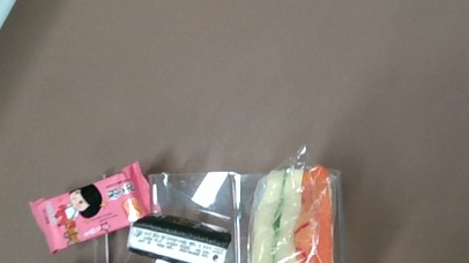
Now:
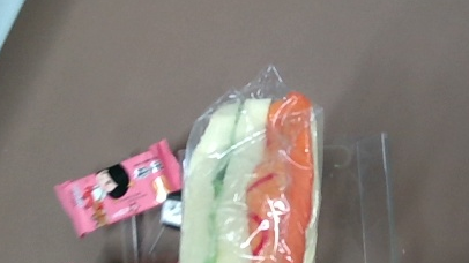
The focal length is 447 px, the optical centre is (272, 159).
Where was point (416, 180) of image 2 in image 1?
[378, 208]
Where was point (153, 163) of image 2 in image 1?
[124, 185]
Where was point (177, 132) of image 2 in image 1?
[151, 153]
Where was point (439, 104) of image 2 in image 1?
[402, 136]
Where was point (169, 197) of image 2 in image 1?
[135, 225]
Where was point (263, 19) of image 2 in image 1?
[238, 47]
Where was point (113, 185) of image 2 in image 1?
[85, 205]
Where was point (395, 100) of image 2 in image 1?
[361, 131]
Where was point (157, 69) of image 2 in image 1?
[134, 91]
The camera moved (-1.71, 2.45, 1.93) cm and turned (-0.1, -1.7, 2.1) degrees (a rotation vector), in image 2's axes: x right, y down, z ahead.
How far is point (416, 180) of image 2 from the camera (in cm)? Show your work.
Match in image 1: (378, 208)
Lens distortion: small
Corrected for the turn = (378, 208) rotated by (0.1, 1.7, -2.1) degrees = (394, 203)
Parallax in y = 203 - 180 = 23 px
Pixels from centre = 203 - 159 = 44 px
Depth = (focal length * move down - pixels from centre * move ahead) / parallax = (447 * 2.45 - 44 * 1.93) / 23 = (1095.15 - 84.92) / 23 = 1010.23 / 23 = 43.9 cm
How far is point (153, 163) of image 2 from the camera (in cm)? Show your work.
Match in image 1: (124, 185)
Lens distortion: small
Corrected for the turn = (124, 185) rotated by (0.1, 1.7, -2.1) degrees = (140, 189)
Parallax in y = 189 - 163 = 26 px
Pixels from centre = 189 - 159 = 30 px
Depth = (focal length * move down - pixels from centre * move ahead) / parallax = (447 * 2.45 - 30 * 1.93) / 26 = (1095.15 - 57.9) / 26 = 1037.25 / 26 = 39.9 cm
